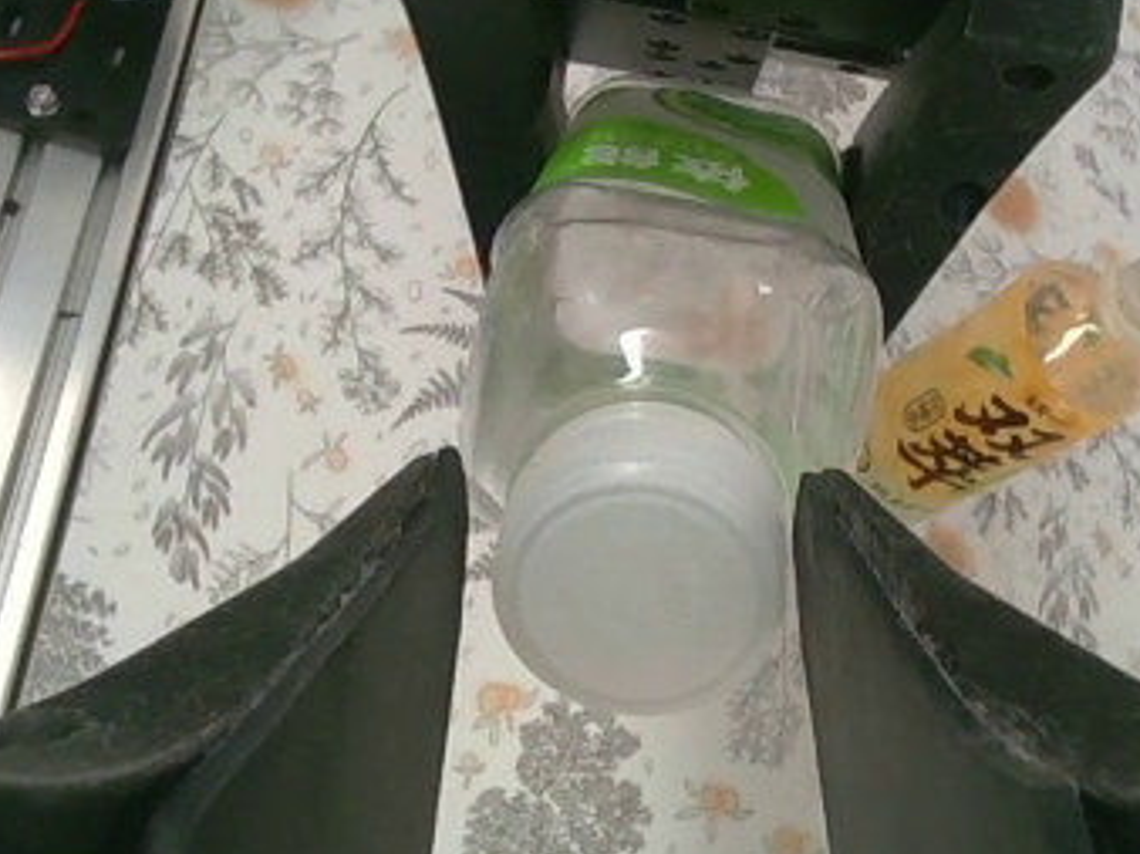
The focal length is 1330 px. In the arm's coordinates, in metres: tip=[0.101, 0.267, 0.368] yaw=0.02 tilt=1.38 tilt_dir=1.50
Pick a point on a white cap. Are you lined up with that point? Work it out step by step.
White cap: at (642, 558)
Where the gripper would land, going straight down: (628, 496)
Offset right in the picture ≈ 0.003 m
Offset up in the picture ≈ -0.006 m
Picture right, in the arm's axes = (cos(yaw), sin(yaw)) = (cos(0.02), sin(0.02)) = (1.000, 0.020)
Picture up, in the arm's axes = (-sin(yaw), cos(yaw)) = (-0.020, 1.000)
Move = offset right · picture right + offset up · picture up = 0.003 · (1.000, 0.020) + (-0.006) · (-0.020, 1.000) = (0.003, -0.006) m
New position = tip + move = (0.101, 0.267) + (0.003, -0.006) = (0.104, 0.261) m
Distance to move = √(0.003² + (-0.006)²) = 0.007 m
Lined up (within 0.02 m)? 0.007 < 0.02, so yes
